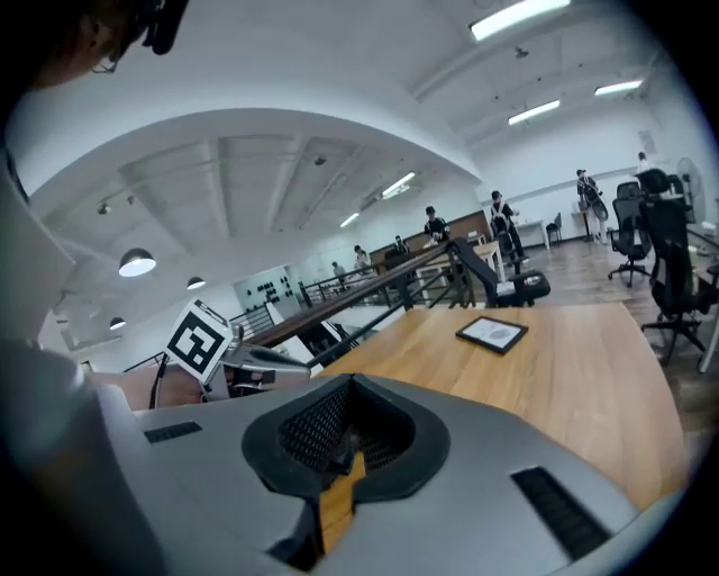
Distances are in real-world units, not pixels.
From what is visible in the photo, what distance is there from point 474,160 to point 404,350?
585.8cm

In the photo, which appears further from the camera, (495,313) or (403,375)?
(495,313)

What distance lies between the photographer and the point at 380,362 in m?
0.597

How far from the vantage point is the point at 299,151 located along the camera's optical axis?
2.726 m

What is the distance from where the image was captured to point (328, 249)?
21.389ft

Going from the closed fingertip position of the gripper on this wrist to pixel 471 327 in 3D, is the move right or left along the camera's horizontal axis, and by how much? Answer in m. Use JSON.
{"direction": "right", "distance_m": 0.425}

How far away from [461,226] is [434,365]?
592.8 cm

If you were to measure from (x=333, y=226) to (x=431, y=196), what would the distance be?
3936 millimetres

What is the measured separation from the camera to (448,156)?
212.9 cm

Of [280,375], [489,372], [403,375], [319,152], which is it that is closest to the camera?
[280,375]

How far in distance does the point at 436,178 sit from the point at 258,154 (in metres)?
5.227

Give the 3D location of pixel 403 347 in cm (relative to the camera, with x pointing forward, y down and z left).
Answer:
(64.0, 23.2, -17.9)

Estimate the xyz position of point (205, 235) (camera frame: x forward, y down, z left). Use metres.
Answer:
(4.175, -1.671, 4.867)

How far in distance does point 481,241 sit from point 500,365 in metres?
5.648

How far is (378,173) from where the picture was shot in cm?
440.8

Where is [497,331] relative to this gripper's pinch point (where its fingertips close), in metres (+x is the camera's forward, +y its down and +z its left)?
(0.362, 0.091, -0.471)

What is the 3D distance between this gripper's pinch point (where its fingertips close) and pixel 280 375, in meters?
0.148

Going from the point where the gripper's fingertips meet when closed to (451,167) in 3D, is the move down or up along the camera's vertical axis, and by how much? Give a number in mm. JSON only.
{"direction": "up", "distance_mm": 2160}

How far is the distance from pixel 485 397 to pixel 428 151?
2524 mm

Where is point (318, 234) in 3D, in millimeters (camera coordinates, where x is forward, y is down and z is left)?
(6652, -2194, 1635)

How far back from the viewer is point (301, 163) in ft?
10.184

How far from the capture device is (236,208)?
3.880 m

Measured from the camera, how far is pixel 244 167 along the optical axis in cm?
259.8

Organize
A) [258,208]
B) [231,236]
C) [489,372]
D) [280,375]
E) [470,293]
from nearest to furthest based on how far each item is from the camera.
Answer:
[280,375] → [489,372] → [470,293] → [258,208] → [231,236]

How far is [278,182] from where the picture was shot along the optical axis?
3600 millimetres

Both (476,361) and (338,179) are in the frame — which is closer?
(476,361)

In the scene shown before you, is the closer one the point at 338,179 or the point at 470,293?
the point at 470,293
